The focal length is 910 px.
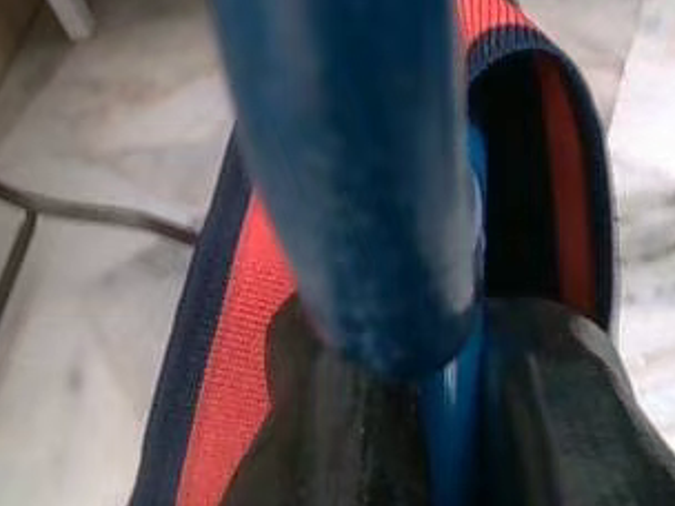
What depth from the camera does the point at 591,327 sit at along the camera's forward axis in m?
0.079

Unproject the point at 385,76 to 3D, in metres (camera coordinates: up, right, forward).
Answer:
(0.012, 0.003, 0.061)

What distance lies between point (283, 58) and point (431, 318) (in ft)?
0.070

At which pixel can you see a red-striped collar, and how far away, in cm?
(227, 382), 10.4 cm

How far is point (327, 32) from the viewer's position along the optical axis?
5.9 cm

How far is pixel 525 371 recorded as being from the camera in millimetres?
71

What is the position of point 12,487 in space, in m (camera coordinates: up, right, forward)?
(-0.255, -0.354, 0.990)

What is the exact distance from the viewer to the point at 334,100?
0.062m

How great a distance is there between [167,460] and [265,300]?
0.022 metres

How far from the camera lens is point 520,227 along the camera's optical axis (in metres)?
0.116

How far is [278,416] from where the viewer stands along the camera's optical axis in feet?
0.229

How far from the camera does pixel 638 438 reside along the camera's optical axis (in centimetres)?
6.6

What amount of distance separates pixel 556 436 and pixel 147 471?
5.9cm

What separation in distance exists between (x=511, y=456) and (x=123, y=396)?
3.321ft

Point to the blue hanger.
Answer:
[327, 29]

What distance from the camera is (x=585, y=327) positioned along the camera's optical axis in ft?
0.257
